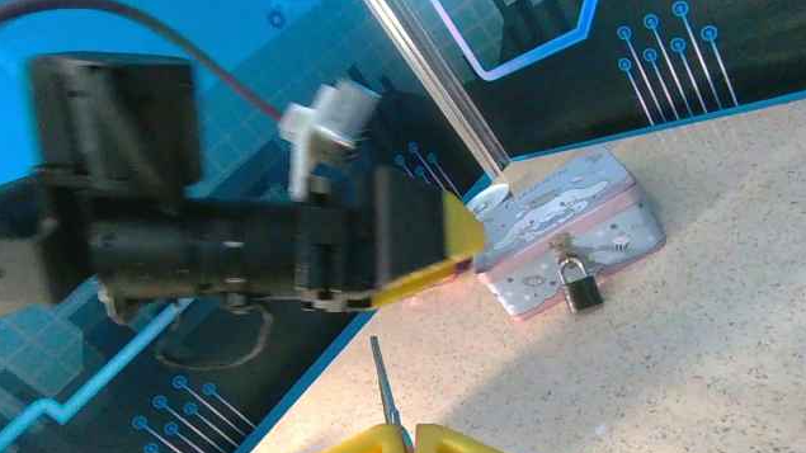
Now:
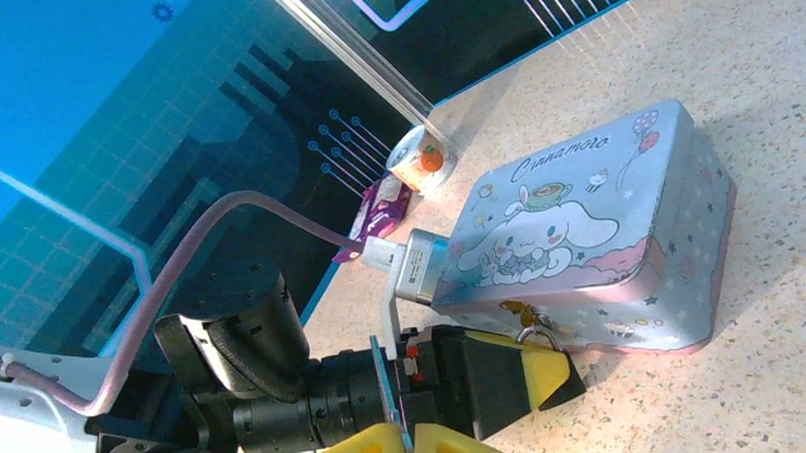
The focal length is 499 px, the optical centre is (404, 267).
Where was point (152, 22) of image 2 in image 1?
[265, 26]
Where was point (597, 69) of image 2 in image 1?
[702, 175]
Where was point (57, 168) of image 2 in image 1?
hidden
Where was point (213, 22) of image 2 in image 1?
[321, 37]
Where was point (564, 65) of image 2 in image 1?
[664, 159]
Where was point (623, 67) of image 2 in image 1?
[733, 182]
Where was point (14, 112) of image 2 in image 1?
hidden
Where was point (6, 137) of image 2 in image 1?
hidden
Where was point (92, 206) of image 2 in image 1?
hidden
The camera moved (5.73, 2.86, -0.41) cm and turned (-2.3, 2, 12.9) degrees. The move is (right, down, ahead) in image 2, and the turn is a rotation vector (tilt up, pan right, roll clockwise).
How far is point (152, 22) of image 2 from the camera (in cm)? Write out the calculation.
In image 1: (265, 26)
Lens distortion: small
Without the rotation = (265, 26) rotated by (2.3, -2, -12.9) degrees = (189, 38)
Parallax in x = 189 - 152 = 37 px
Pixels from centre = 189 - 404 = -215 px
Depth = (focal length · move right - pixels from centre · move ahead) / parallax = (499 · 5.73 - (-215) · (-0.41)) / 37 = (2859.27 - 88.15) / 37 = 2771.12 / 37 = 74.9 cm
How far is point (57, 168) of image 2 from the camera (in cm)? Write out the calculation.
In image 1: hidden, so can't triangulate
Depth ≈ 67.3 cm
